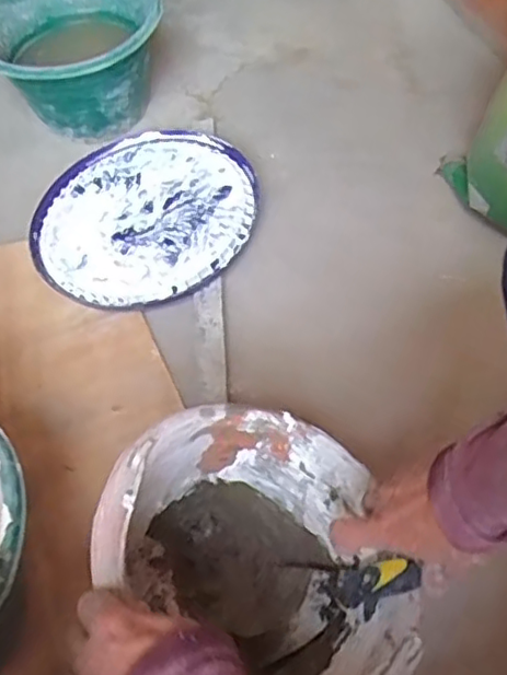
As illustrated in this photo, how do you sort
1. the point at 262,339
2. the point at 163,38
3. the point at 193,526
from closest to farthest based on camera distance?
the point at 193,526 < the point at 262,339 < the point at 163,38

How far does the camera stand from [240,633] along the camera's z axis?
61.2 centimetres

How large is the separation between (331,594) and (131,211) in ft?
1.677

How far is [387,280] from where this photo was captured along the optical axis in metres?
0.815

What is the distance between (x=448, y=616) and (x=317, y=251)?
427 millimetres

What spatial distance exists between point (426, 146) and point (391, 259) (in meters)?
0.192

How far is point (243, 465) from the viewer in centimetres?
61.1

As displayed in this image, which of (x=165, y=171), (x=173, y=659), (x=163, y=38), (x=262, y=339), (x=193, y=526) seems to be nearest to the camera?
(x=173, y=659)

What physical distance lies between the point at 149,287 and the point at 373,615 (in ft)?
1.409

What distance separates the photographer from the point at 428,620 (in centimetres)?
65.2

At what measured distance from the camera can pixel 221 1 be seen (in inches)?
40.29

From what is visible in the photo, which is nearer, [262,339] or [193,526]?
[193,526]

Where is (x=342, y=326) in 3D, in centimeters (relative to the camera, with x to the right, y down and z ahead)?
(10.5, -1.4, 79.5)

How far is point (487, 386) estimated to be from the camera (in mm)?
732

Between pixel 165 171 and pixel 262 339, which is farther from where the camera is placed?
pixel 165 171

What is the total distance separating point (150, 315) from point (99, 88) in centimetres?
31.2

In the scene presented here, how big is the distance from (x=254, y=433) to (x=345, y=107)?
56.1 centimetres

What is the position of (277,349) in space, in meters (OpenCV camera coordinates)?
(0.028, 0.013, 0.787)

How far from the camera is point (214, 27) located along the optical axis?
102.2 centimetres

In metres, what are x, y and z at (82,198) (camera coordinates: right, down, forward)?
(-0.223, -0.183, 0.880)

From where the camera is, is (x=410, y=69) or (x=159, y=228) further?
(x=410, y=69)

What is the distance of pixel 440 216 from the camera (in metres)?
0.861

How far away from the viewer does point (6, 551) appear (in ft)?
1.708
